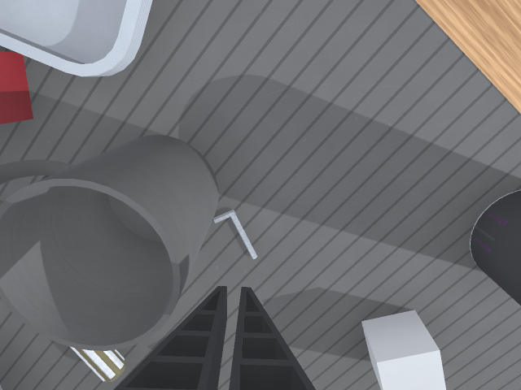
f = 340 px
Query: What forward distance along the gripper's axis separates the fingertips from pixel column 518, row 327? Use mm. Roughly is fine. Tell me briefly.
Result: I'd say 103 millimeters.
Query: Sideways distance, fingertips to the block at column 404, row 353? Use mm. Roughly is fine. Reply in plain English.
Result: 113 millimeters to the right to line up with the block at column 404, row 353.
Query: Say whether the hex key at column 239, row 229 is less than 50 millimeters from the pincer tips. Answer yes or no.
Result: No
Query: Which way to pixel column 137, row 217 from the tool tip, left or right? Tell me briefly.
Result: From what I can see, left.
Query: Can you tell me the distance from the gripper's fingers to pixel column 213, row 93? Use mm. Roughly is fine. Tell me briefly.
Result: About 141 millimeters.
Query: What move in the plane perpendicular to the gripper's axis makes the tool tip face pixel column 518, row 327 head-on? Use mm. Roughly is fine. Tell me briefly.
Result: Adjust 222 millimeters to the right and 99 millimeters down.
